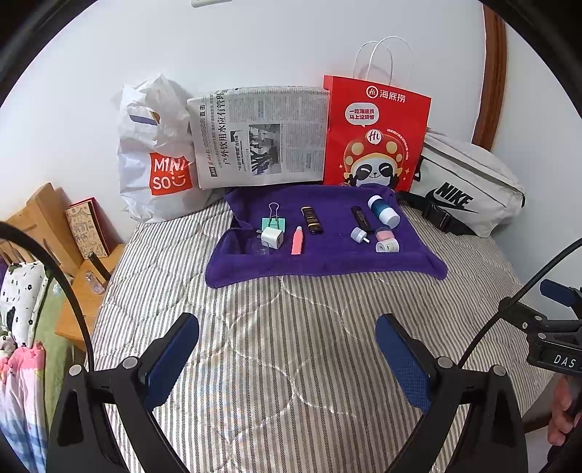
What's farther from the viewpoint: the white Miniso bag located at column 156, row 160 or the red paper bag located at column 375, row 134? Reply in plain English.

I'd go with the red paper bag.

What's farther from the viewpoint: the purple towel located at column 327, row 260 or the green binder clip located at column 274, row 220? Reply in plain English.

I'd go with the green binder clip.

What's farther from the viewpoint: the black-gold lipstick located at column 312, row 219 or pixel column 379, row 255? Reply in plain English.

I'd go with the black-gold lipstick located at column 312, row 219.

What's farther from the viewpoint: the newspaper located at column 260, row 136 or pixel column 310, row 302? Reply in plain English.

I'd go with the newspaper located at column 260, row 136.

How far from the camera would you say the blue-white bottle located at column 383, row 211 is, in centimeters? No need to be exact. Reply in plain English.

It's about 41 cm away.

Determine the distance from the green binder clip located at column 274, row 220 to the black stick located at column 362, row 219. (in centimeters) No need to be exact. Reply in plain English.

Roughly 17 cm in a straight line.

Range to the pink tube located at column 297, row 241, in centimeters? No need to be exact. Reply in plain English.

37 cm.

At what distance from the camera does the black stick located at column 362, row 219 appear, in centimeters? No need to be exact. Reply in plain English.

The camera is 42 cm from the black stick located at column 362, row 219.

